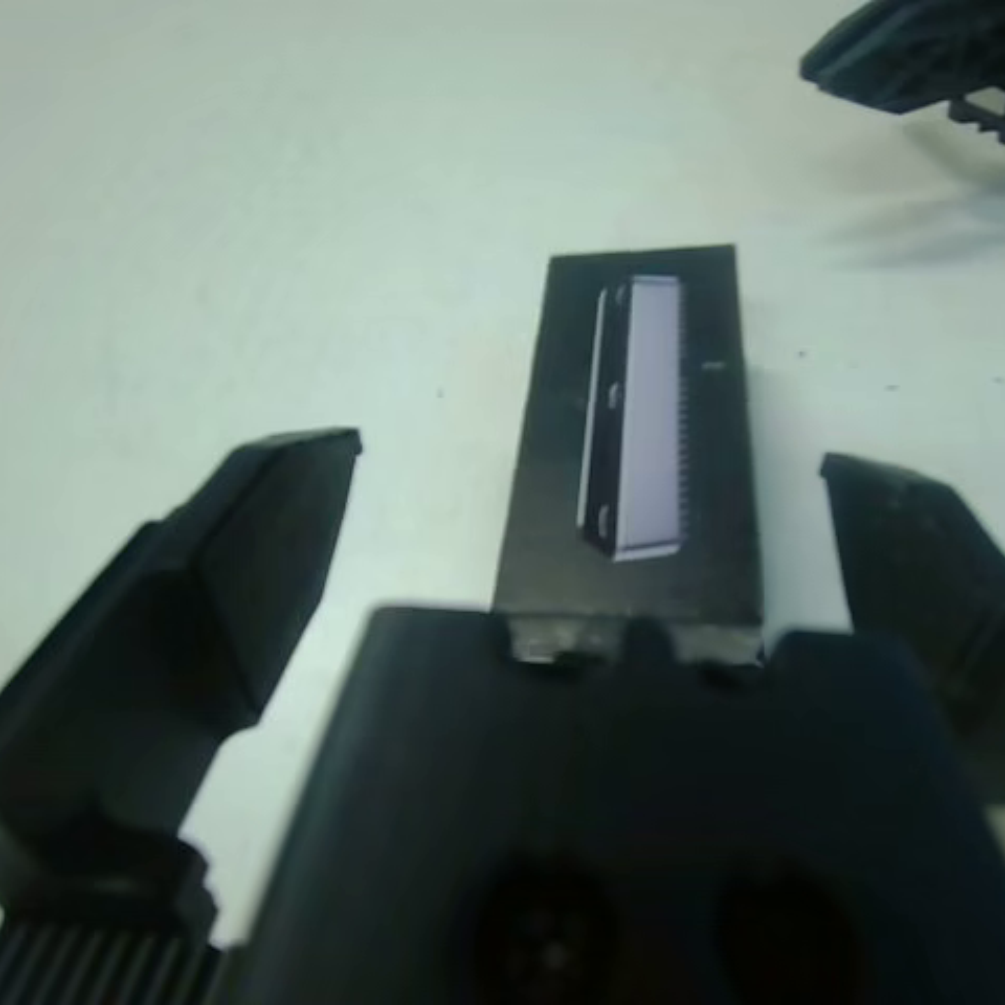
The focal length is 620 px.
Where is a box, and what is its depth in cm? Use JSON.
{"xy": [633, 501], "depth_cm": 13.6}
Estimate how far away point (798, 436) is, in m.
0.201
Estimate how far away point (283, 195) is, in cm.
26.7
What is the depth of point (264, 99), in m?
0.304
